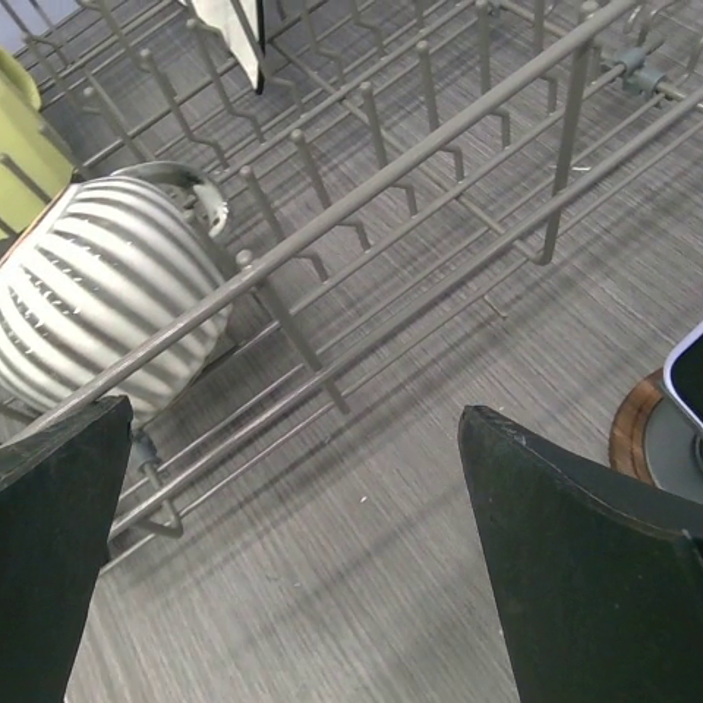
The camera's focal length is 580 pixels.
Q1. If the two vertical halves of the frame changed places, would the part of the black round-based stand seen at x=656, y=445 be found to the right of the centre line?
(A) no (B) yes
A1. A

Q2. Suppose the planner flips the frame vertically. Which side, left or right, holds the black round-based stand seen at x=656, y=445?
(A) right (B) left
A2. A

